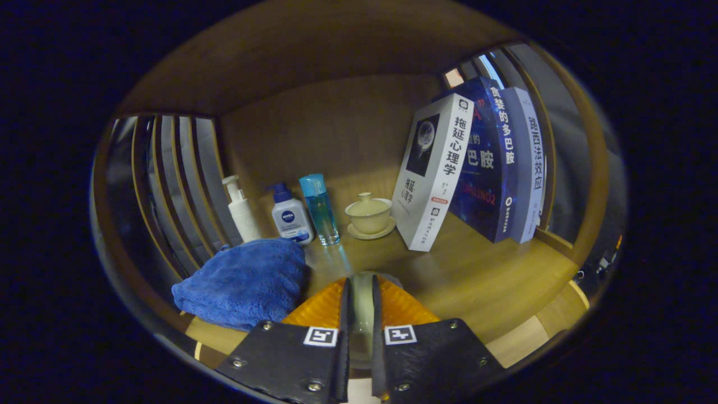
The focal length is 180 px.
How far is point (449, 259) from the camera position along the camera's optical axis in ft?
0.71

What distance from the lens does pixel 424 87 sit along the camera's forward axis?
30.8 centimetres

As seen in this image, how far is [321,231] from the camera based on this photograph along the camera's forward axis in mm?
310

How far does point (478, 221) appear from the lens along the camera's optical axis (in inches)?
10.00

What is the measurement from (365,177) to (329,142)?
0.11 m

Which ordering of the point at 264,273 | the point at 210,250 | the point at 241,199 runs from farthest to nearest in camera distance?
the point at 241,199 → the point at 210,250 → the point at 264,273

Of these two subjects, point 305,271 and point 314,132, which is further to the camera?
point 314,132

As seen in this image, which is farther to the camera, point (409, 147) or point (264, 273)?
point (409, 147)

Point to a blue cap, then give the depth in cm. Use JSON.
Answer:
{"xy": [281, 194], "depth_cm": 29.9}

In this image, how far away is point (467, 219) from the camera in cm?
28.8

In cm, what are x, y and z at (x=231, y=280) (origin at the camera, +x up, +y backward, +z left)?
(-9.2, -15.2, 14.8)

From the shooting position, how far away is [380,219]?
0.939 ft

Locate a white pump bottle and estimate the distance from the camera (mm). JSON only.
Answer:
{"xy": [241, 209], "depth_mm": 282}

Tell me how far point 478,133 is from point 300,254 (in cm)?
30.7

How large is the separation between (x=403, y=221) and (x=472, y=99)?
0.792 feet

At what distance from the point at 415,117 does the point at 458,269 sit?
31.3 cm

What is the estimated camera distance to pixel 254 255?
20.7 cm

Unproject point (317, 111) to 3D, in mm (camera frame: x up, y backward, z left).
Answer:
(226, -314, 93)

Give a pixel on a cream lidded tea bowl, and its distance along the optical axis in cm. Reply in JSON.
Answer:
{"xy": [368, 213], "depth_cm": 28.0}

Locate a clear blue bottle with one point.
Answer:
(320, 209)

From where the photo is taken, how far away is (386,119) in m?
0.33

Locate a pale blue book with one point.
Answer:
(530, 163)

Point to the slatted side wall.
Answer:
(168,179)
